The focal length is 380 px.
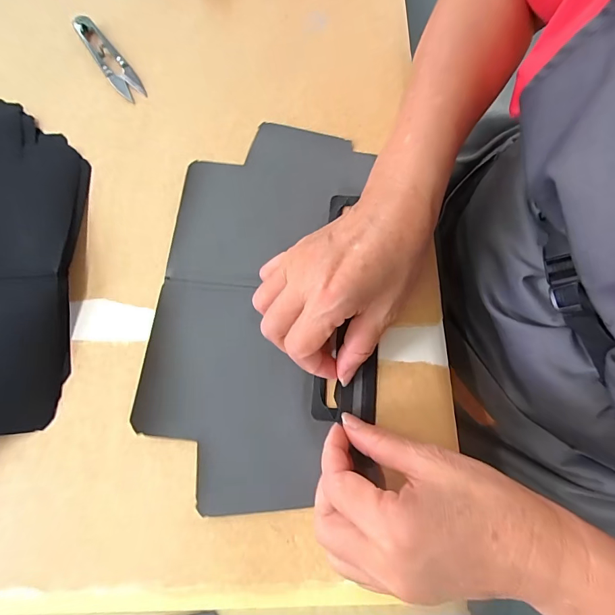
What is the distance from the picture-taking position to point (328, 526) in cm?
21.6

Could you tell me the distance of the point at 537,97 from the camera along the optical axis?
8.73 inches

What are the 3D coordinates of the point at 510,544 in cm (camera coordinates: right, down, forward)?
(9.7, 11.2, 18.2)

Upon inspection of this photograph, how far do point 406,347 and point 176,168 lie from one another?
23.8cm

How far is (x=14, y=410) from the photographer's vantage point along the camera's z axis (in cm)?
25.6

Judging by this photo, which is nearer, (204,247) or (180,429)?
(180,429)

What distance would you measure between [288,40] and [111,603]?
1.492ft

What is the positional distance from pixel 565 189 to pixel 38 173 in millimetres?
375

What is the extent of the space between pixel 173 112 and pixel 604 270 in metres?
0.337

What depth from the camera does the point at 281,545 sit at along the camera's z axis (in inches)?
9.72

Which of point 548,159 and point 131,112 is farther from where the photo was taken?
point 131,112

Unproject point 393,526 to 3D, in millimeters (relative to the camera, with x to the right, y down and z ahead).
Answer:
(41, 105, 185)

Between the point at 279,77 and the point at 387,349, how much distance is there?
0.862ft

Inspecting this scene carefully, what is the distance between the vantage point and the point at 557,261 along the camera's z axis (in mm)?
259

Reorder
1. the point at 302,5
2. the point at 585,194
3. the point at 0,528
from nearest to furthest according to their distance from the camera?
the point at 585,194 < the point at 0,528 < the point at 302,5

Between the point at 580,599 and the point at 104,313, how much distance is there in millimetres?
326

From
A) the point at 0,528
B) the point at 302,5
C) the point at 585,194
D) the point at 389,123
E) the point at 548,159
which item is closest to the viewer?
the point at 585,194

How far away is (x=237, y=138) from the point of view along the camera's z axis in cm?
32.2

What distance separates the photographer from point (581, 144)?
0.186 metres

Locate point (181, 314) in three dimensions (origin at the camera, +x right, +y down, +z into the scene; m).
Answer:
(-0.093, 0.005, 0.278)

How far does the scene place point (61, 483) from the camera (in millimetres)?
255

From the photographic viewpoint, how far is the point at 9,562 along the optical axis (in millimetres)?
242

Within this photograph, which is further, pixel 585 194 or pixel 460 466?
pixel 460 466
